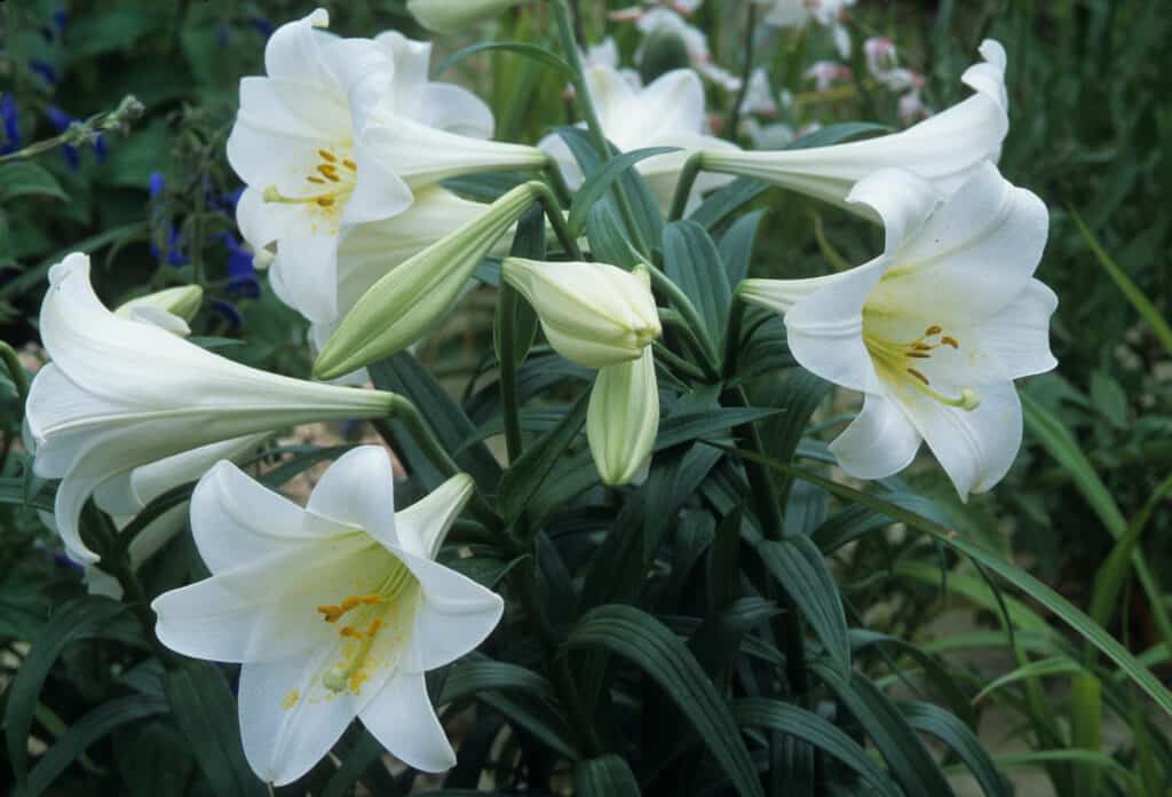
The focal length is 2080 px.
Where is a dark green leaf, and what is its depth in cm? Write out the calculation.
Location: (812, 592)
Opposite edges: (782, 541), (848, 676)
Apparent size = sqrt((848 - 782)^2 + (676 - 541)^2) = 150 px
Actual size ≈ 6.5 cm
Depth = focal length * actual size / apparent size = 2080 * 6.5 / 150 = 90.1 cm
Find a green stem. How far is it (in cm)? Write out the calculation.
Location: (508, 367)
Opposite edges: (501, 281), (511, 463)
Apparent size = sqrt((511 - 501)^2 + (463 - 281)^2) = 182 px
Actual size ≈ 7.5 cm
Depth = focal length * actual size / apparent size = 2080 * 7.5 / 182 = 85.7 cm
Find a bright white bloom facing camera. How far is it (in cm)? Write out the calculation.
Location: (329, 610)
Opposite edges: (215, 466), (451, 762)
Apparent size = sqrt((451 - 215)^2 + (762 - 466)^2) = 379 px
Actual size ≈ 14.8 cm
Depth = focal length * actual size / apparent size = 2080 * 14.8 / 379 = 81.2 cm
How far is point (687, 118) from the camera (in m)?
1.066
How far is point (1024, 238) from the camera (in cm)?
84.7
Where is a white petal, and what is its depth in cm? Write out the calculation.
Location: (269, 602)
Opposite edges: (160, 640), (390, 562)
Apparent size = sqrt((390 - 160)^2 + (640 - 562)^2) = 243 px
Actual size ≈ 9.7 cm
Depth = focal length * actual size / apparent size = 2080 * 9.7 / 243 = 83.0 cm
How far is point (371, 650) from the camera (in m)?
0.834
